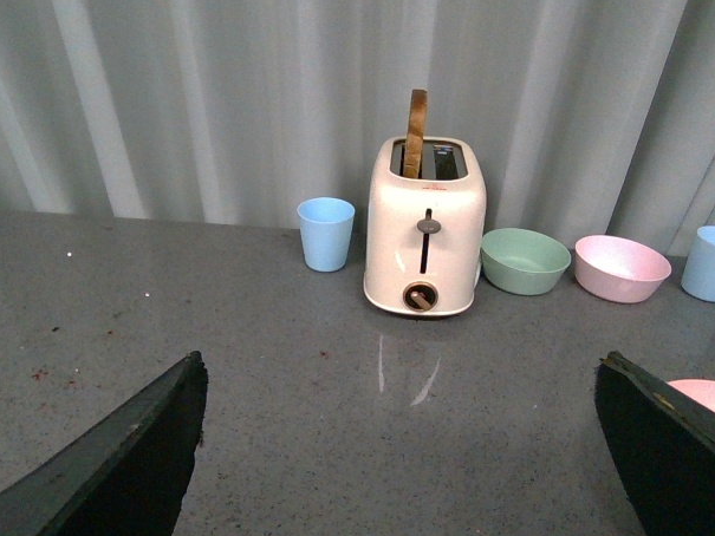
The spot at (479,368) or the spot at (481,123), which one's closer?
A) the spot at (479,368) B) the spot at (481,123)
A)

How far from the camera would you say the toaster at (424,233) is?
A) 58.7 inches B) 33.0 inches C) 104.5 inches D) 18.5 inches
D)

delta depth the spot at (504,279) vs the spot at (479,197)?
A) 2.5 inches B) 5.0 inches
B)

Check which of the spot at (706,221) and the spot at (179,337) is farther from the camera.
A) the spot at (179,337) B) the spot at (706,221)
B)

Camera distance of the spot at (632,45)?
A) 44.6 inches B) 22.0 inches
B)

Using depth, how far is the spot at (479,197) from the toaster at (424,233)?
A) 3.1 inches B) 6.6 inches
A)

